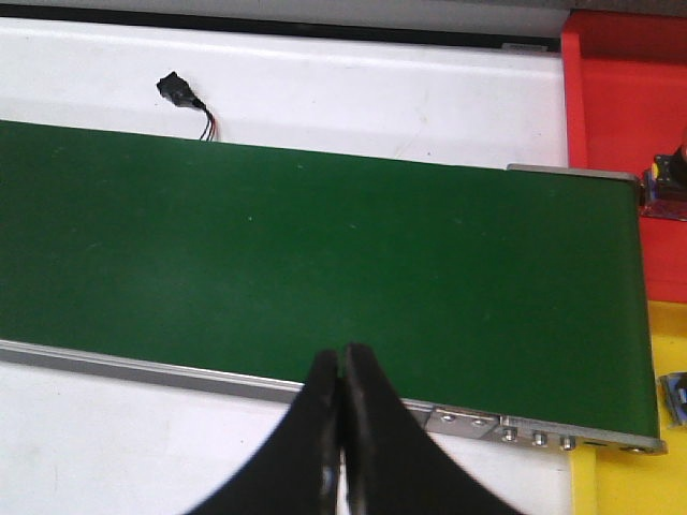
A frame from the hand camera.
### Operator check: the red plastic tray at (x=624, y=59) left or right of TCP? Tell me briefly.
In this image, the red plastic tray at (x=624, y=59) sits on the gripper's right.

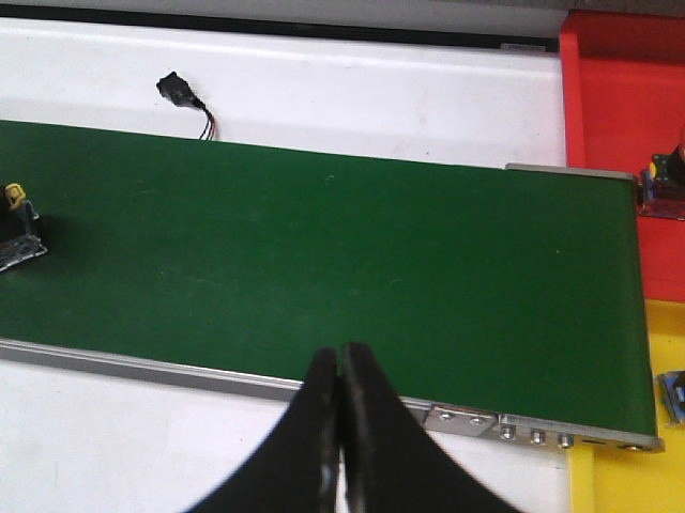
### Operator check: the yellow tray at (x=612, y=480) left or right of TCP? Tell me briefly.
In this image, the yellow tray at (x=612, y=480) sits on the gripper's right.

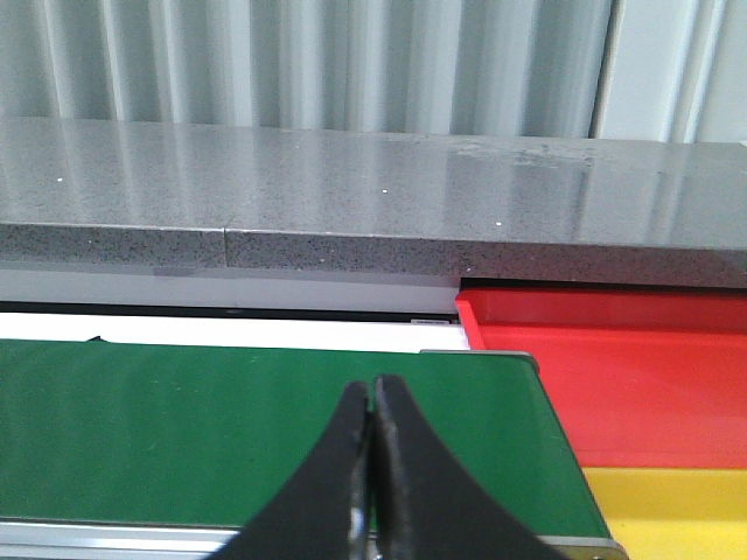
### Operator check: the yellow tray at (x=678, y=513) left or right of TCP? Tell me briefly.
In this image, the yellow tray at (x=678, y=513) sits on the gripper's right.

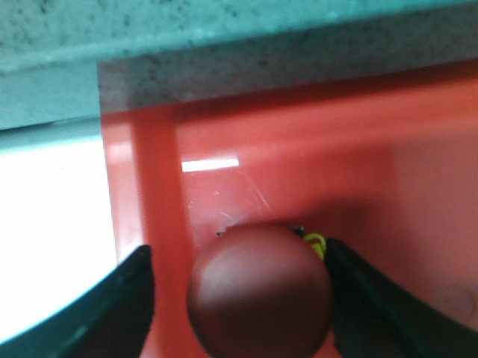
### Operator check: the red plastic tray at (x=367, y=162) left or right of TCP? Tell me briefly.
In this image, the red plastic tray at (x=367, y=162) sits on the gripper's right.

